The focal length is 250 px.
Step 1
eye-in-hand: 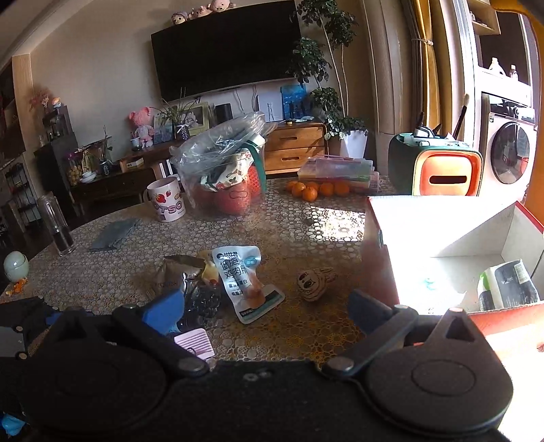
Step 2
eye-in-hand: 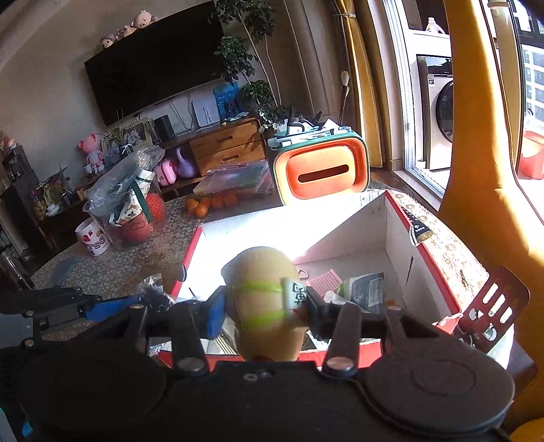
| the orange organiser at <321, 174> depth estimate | 46 cm |
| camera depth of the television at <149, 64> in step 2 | 149 cm |
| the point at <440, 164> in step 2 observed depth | 145 cm |
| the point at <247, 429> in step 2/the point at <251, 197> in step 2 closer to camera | the point at <247, 429> in step 2 |
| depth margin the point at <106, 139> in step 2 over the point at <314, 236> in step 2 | 147 cm |
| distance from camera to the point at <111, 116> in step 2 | 168 cm |
